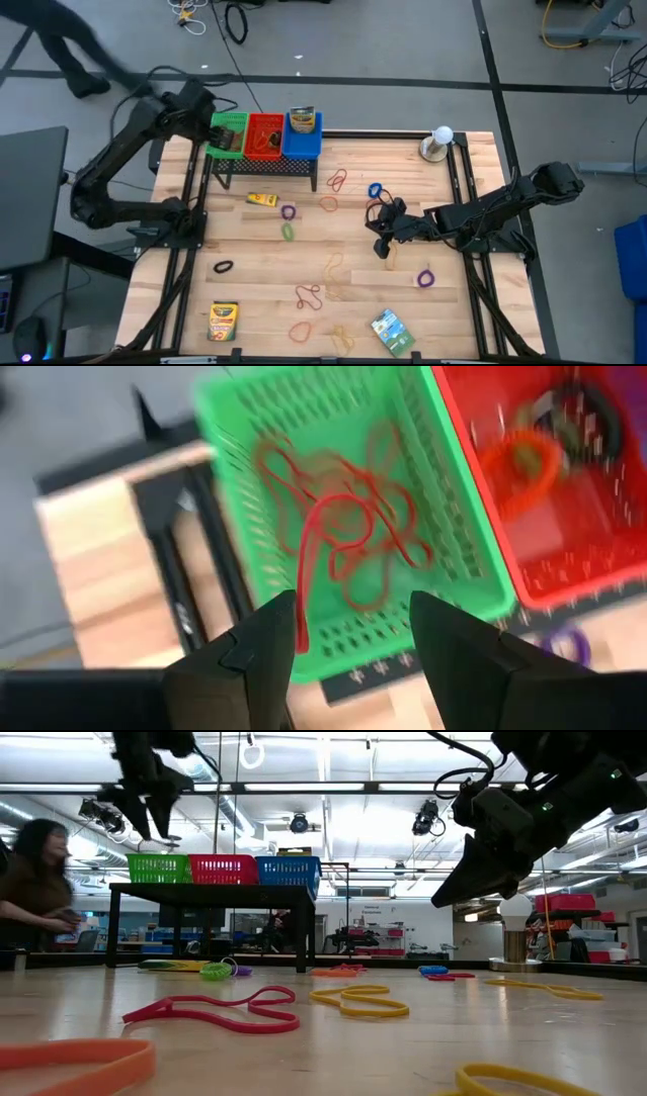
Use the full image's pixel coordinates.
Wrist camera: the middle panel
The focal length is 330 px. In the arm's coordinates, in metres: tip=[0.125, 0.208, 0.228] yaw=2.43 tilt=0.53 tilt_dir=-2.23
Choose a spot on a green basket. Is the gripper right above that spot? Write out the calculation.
Green basket: at (344, 518)
Going straight down, the gripper lands at: (348, 609)
Offset right in the picture ≈ -0.002 m
Offset up in the picture ≈ 0.056 m
Picture right, in the arm's axes = (cos(yaw), sin(yaw)) = (cos(2.43), sin(2.43)) = (-0.757, 0.653)
Picture up, in the arm's axes = (-sin(yaw), cos(yaw)) = (-0.653, -0.757)
Move = offset right × picture right + offset up × picture up = -0.002 × (-0.757, 0.653) + 0.056 × (-0.653, -0.757) = (-0.035, -0.044) m
Target = tip + move = (0.125, 0.208) + (-0.035, -0.044) = (0.090, 0.164) m
Distance to move = √((-0.035)² + (-0.044)²) = 0.056 m
Lined up (within 0.02 m)? 0.056 ≥ 0.02, so no
